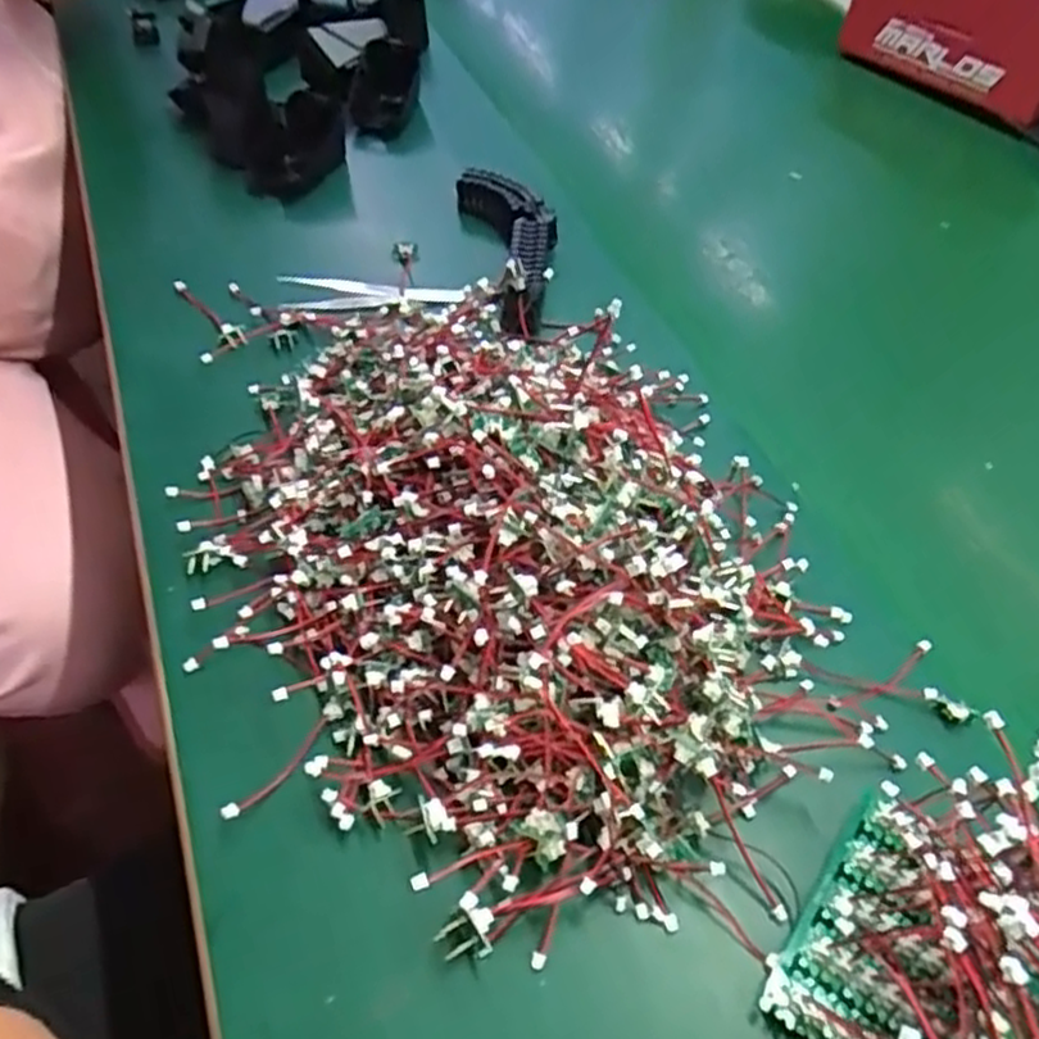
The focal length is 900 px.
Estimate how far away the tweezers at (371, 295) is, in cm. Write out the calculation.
Opposite edges: (278, 282), (464, 292)
Actual size across the view ≈ 10.6 cm
Size in the image = √((464 - 278)² + (292 - 282)²) = 186 px
Distance = focal length · actual size / size in the image = 900 · 10.6 / 186 = 51.3 cm
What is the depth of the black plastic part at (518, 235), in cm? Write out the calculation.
Opposite edges: (473, 168), (534, 336)
Actual size across the view ≈ 10.7 cm
Size in the image = √((534 - 473)² + (336 - 168)²) = 179 px
Distance = focal length · actual size / size in the image = 900 · 10.7 / 179 = 53.8 cm
